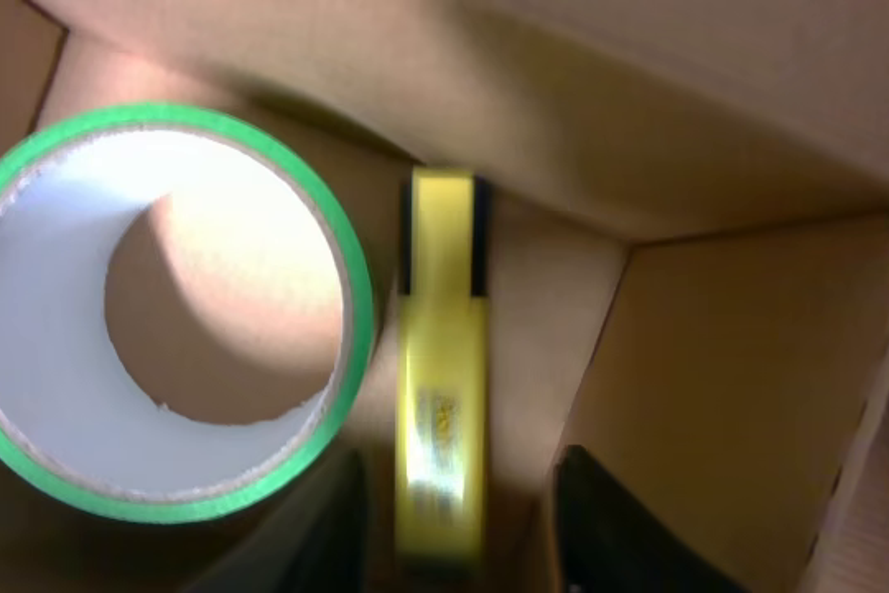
**Question:** Which way should the gripper move sideways to bump into the green tape roll, right or left, from the camera's view?
**Answer:** Left.

**Question:** Is the green tape roll's pixel x-coordinate less than half the image width?
**Answer:** Yes.

